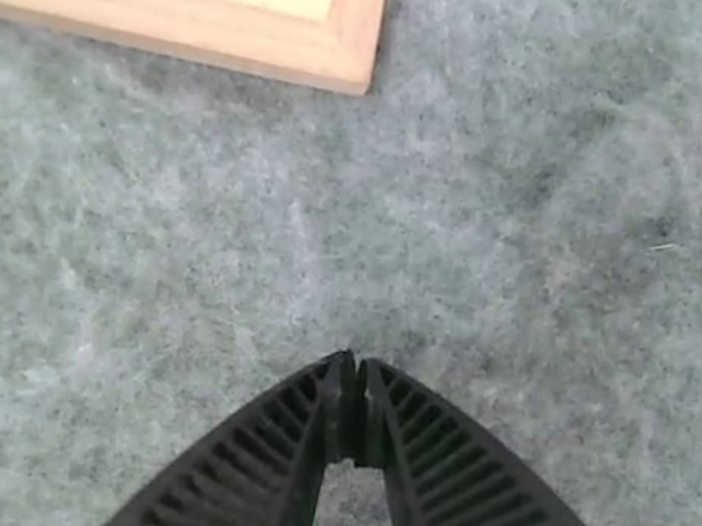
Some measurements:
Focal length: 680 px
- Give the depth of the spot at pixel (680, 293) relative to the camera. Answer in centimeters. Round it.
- Around 14 centimeters
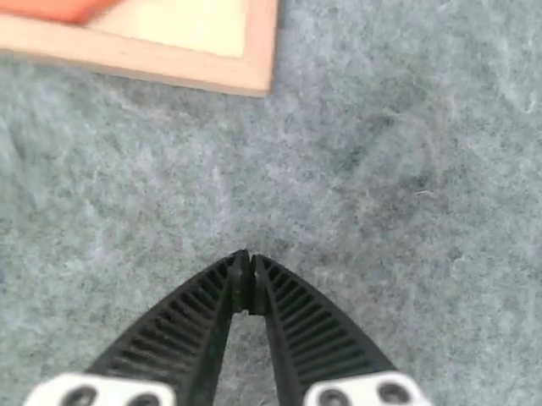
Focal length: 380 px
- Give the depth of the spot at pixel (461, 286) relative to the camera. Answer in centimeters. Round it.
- Around 15 centimeters
